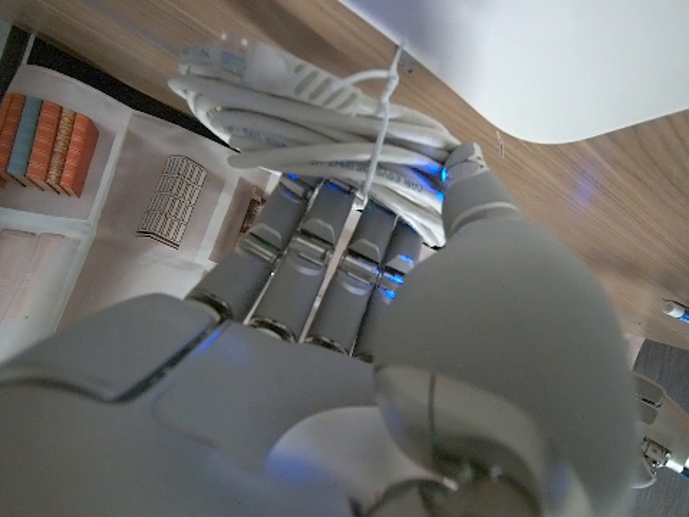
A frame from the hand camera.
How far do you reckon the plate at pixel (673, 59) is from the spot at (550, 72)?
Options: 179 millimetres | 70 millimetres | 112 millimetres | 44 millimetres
44 millimetres
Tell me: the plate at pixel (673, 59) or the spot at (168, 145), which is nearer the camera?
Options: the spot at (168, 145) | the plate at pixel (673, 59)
the plate at pixel (673, 59)
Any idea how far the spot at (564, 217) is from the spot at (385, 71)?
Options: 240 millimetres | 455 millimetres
240 millimetres
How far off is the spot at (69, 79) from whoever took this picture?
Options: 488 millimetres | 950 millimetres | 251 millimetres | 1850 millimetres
488 millimetres
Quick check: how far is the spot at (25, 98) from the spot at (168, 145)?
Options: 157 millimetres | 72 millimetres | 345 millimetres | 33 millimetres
157 millimetres
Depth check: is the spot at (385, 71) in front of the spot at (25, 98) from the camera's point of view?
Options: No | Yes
Yes
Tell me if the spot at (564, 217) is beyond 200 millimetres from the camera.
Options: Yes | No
Yes
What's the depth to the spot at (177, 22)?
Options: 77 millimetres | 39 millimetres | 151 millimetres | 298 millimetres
298 millimetres
